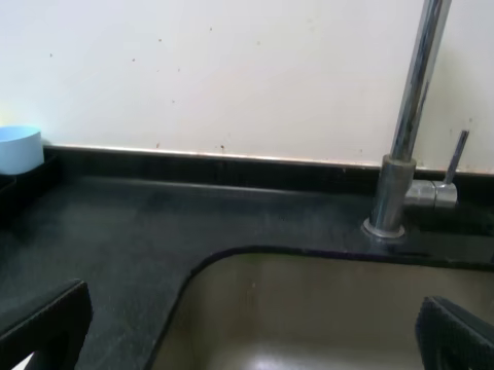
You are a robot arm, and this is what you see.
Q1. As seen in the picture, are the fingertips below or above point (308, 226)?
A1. below

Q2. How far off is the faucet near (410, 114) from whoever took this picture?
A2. approx. 34.8cm

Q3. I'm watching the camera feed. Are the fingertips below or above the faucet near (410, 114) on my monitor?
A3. below

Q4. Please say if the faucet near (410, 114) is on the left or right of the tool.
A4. right

